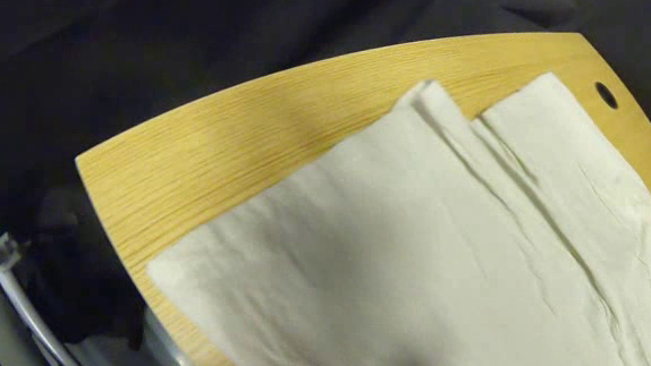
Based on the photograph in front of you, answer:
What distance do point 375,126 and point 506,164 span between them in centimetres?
12.3

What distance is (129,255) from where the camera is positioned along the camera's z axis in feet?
0.596

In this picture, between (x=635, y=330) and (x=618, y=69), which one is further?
(x=618, y=69)

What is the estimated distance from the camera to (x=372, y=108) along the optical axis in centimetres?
27.1

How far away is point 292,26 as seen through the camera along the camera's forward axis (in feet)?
1.804

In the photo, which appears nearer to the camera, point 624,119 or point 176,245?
point 176,245

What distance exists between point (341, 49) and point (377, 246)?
0.531m

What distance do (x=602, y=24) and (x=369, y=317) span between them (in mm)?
720

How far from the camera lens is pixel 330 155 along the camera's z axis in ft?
0.794

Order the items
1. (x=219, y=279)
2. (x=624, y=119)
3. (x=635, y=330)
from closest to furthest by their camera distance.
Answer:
(x=219, y=279) < (x=635, y=330) < (x=624, y=119)

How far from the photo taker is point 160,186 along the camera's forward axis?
0.662 ft

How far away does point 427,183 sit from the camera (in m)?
0.255

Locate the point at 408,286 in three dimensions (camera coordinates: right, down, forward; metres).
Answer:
(0.053, 0.074, 0.218)

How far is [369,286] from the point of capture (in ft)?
0.695

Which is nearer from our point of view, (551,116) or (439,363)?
(439,363)

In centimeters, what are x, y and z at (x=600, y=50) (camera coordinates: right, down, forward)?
(50.9, -34.3, 52.7)

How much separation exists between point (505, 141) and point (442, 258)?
0.151 m

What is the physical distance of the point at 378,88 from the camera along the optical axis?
0.282 meters

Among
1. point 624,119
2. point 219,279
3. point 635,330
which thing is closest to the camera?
point 219,279

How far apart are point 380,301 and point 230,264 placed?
94mm

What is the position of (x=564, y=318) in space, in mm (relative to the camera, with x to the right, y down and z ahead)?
(198, 122, 234)

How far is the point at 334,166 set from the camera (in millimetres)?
240

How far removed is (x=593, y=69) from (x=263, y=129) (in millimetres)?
583
